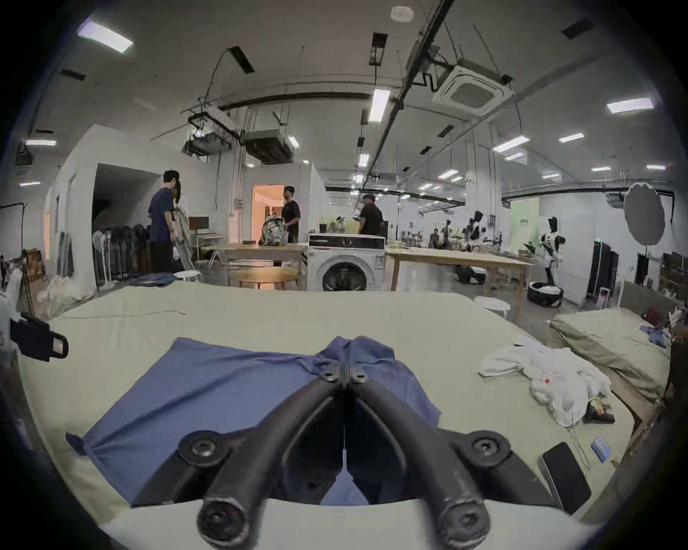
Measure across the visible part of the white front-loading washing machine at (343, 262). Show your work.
True size: about 58.5 cm
Opposite edges: (307, 262), (384, 262)
Apparent size = 384 - 307 = 77 px
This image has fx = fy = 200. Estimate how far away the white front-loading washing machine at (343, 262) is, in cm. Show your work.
Depth = focal length * true size / apparent size = 200 * 58.5 / 77 = 151.9 cm
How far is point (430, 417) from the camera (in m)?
0.281
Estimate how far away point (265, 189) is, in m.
6.187
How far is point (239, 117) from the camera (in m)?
4.406
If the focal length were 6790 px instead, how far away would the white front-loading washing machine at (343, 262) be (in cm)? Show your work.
Depth = focal length * true size / apparent size = 6790 * 58.5 / 77 = 5158.6 cm
